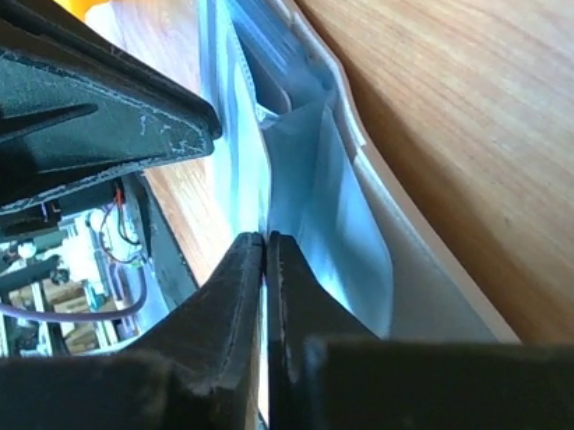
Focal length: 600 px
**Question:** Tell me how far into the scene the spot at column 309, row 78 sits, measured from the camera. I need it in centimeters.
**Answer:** Roughly 13.6 centimeters.

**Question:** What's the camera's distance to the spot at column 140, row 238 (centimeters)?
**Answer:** Roughly 54.5 centimeters.

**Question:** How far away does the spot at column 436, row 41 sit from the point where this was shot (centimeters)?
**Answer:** Roughly 10.0 centimeters.

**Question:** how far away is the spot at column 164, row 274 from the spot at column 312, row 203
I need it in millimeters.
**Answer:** Roughly 367 millimeters.

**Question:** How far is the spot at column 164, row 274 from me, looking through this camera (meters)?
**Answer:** Roughly 0.493 meters.

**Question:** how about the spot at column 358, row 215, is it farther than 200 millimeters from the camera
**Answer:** No.

